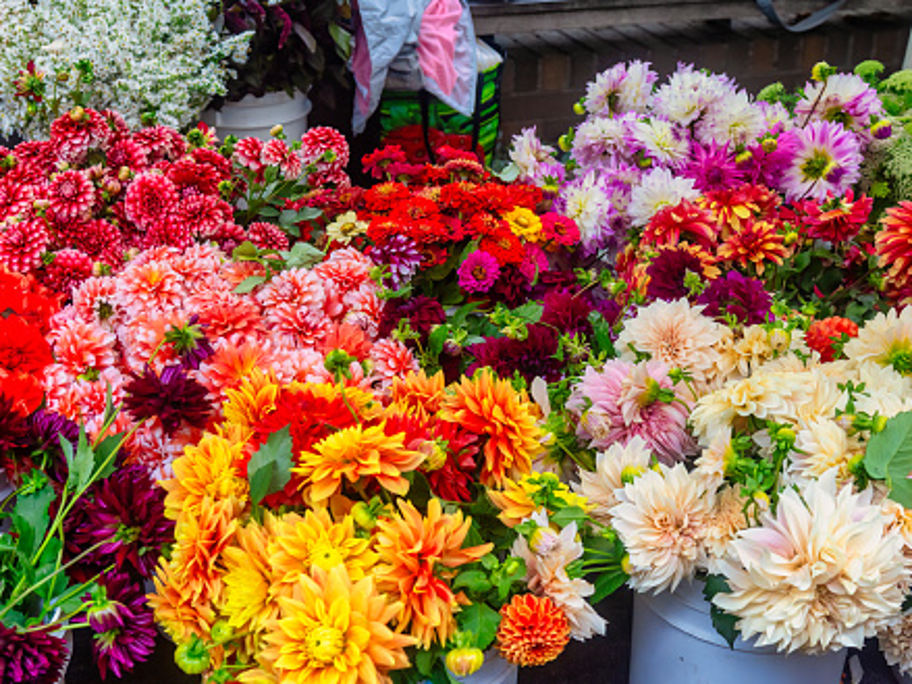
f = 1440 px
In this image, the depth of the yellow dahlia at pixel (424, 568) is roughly 142 centimetres.
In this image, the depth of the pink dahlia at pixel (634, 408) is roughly 161 centimetres.
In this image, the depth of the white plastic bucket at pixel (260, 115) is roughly 306 centimetres.
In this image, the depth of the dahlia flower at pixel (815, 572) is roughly 138 centimetres.
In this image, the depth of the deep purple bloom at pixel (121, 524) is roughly 154 centimetres.
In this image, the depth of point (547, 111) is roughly 383 centimetres.
